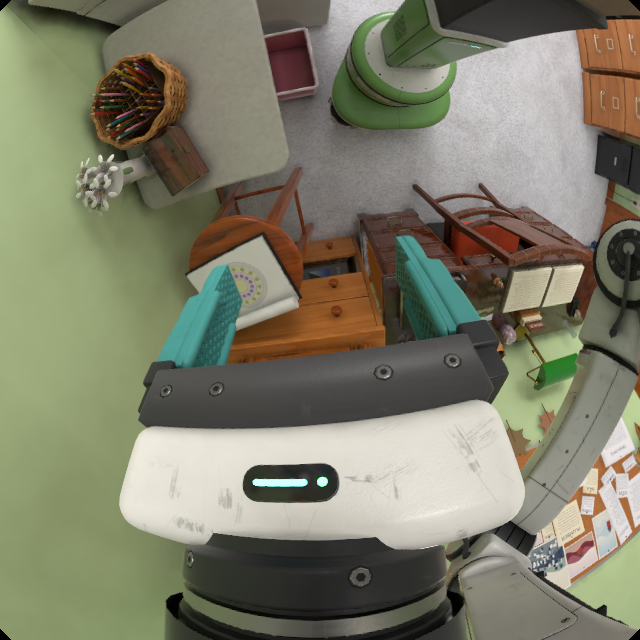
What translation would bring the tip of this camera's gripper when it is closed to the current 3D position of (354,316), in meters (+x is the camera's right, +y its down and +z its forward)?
(0.129, 0.016, 0.820)

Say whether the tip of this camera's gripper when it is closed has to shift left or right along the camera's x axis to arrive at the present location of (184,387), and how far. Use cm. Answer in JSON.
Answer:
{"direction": "left", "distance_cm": 3.5}

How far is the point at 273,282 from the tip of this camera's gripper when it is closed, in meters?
0.678

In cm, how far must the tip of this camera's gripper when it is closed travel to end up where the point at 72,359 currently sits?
59.9

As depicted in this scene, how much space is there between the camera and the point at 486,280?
2.799ft

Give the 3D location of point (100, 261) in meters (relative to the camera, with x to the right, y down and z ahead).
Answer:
(-0.558, -0.149, 0.510)

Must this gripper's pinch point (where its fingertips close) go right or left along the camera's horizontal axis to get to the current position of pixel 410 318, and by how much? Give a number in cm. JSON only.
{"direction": "right", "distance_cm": 4.7}

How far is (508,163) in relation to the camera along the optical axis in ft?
3.840

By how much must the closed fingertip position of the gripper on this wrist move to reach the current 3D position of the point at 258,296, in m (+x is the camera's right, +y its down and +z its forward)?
(-0.193, -0.047, 0.691)

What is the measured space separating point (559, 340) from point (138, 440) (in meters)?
1.637

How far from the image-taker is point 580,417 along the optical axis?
0.550 ft

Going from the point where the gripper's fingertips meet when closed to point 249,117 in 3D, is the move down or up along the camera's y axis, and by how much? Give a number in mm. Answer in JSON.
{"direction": "up", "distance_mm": 500}

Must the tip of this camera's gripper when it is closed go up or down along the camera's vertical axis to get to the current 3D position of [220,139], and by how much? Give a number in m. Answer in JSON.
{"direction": "up", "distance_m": 0.460}

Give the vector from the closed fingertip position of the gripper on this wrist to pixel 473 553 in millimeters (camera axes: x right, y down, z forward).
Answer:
(153, 256, 8)

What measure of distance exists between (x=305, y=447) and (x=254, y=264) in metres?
0.765

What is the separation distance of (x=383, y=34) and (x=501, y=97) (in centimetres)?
102.8

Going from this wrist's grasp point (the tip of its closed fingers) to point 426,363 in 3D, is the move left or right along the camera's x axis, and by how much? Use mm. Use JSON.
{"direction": "right", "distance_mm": 30}

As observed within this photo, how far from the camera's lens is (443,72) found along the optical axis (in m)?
0.582

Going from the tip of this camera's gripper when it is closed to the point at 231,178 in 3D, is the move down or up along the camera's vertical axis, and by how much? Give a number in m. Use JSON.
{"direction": "up", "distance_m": 0.369}

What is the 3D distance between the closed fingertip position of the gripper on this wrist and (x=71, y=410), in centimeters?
60.6
